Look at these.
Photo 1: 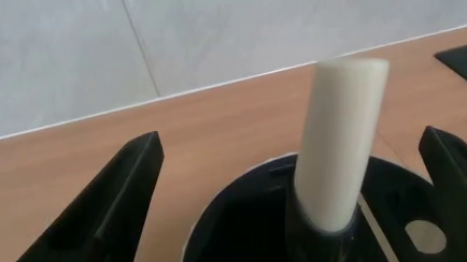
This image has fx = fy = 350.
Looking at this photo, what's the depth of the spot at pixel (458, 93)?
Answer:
The spot at pixel (458, 93) appears at a camera distance of 18.8 in.
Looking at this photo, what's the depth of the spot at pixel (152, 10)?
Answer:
The z-distance from the camera to the spot at pixel (152, 10) is 23.2 in.
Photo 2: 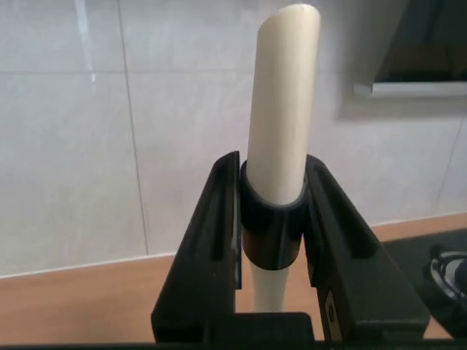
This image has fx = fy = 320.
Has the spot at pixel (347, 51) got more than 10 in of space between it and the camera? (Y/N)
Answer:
Y
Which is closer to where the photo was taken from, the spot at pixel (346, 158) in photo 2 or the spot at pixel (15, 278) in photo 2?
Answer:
Between the spot at pixel (15, 278) in photo 2 and the spot at pixel (346, 158) in photo 2, the nearer to the camera turns out to be the spot at pixel (15, 278) in photo 2.
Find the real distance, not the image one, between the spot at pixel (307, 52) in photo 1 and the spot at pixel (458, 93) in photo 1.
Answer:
Between the spot at pixel (307, 52) in photo 1 and the spot at pixel (458, 93) in photo 1, the distance is 11.6 in.
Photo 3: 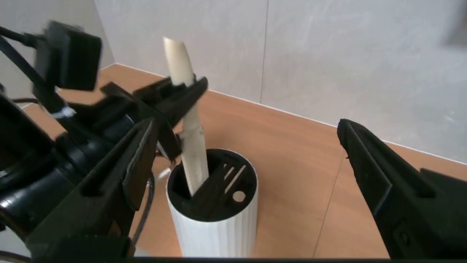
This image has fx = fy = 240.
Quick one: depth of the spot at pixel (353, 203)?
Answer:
The camera is separated from the spot at pixel (353, 203) by 23.6 in.
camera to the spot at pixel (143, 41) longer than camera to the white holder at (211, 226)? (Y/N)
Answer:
Y
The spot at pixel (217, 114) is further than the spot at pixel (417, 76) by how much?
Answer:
The spot at pixel (217, 114) is more remote from the camera than the spot at pixel (417, 76) by 11.4 in.
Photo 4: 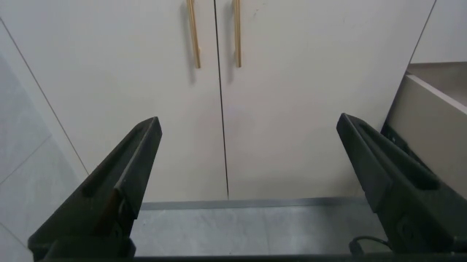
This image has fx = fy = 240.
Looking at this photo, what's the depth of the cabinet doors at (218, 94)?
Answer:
From the lens, the cabinet doors at (218, 94) is about 21.7 in away.
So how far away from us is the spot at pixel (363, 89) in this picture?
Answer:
From where the picture was taken, the spot at pixel (363, 89) is about 21.9 in away.
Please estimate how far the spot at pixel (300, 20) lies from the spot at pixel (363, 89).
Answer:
The estimated distance from the spot at pixel (363, 89) to the spot at pixel (300, 20) is 9.1 in.
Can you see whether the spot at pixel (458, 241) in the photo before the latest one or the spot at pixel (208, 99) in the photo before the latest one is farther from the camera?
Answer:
Given the spot at pixel (458, 241) in the photo before the latest one and the spot at pixel (208, 99) in the photo before the latest one, the farther one from the lens is the spot at pixel (208, 99) in the photo before the latest one.
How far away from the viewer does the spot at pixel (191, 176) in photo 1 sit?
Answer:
Measured from the camera, the spot at pixel (191, 176) in photo 1 is 19.3 in away.
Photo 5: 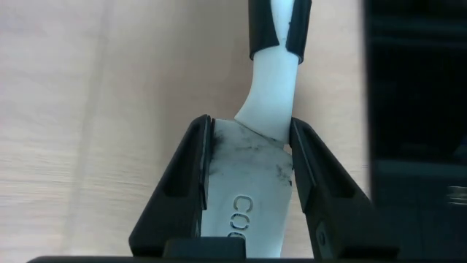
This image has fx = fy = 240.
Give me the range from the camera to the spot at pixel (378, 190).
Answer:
In this image, the depth of the spot at pixel (378, 190) is roughly 7.7 in.
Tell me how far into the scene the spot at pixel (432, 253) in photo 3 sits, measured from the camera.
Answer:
The estimated depth of the spot at pixel (432, 253) in photo 3 from the camera is 2.6 in.
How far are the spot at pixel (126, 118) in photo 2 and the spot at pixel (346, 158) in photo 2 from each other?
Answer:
The Euclidean distance from the spot at pixel (126, 118) in photo 2 to the spot at pixel (346, 158) in photo 2 measures 20.2 in.
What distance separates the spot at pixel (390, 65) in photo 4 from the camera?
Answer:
Along the camera's viewing axis, the spot at pixel (390, 65) in photo 4 is 20.5 in out.
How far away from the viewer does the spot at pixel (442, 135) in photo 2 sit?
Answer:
In camera coordinates, the spot at pixel (442, 135) in photo 2 has a depth of 32.7 in.
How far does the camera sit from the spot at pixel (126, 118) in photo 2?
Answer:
The spot at pixel (126, 118) in photo 2 is at a depth of 23.5 in.
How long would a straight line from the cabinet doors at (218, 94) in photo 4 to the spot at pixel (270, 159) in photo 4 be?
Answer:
The actual distance between the cabinet doors at (218, 94) in photo 4 and the spot at pixel (270, 159) in photo 4 is close to 10.0 in.
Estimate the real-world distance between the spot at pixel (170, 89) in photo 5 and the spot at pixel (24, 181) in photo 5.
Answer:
A straight line from the spot at pixel (170, 89) in photo 5 to the spot at pixel (24, 181) in photo 5 would be 5.5 in long.
